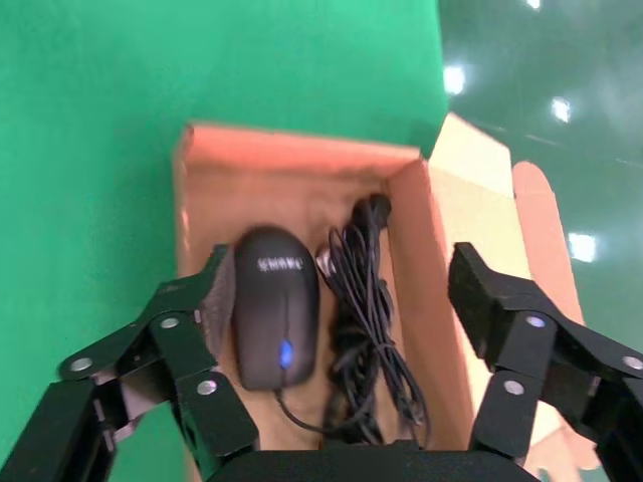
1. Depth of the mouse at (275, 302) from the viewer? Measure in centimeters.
28.1 centimeters.
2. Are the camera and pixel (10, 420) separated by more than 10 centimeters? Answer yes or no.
Yes.
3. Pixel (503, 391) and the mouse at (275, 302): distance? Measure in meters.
0.205 meters.
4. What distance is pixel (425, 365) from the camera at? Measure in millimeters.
337 millimeters.
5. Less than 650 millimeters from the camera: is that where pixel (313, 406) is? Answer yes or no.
Yes.
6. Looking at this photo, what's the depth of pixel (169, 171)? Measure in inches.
11.7 inches.
